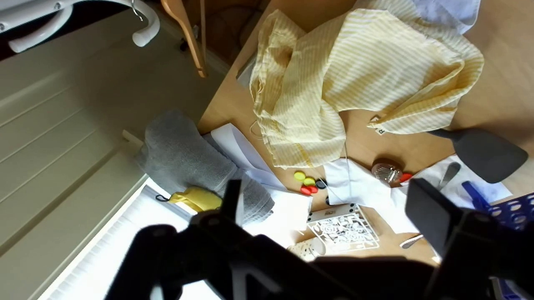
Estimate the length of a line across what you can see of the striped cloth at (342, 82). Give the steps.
True size: about 41.8 cm
Opposite edges: (252, 94), (482, 64)
Size in the image = sqrt((482 - 252)^2 + (94 - 64)^2) = 232 px
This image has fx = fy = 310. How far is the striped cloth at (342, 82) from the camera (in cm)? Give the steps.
Depth = focal length * true size / size in the image = 310 * 41.8 / 232 = 55.9 cm
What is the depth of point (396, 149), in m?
0.686
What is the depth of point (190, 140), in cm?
79.2
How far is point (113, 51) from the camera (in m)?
1.186
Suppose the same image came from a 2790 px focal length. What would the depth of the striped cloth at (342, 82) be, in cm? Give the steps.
Depth = focal length * true size / size in the image = 2790 * 41.8 / 232 = 502.7 cm
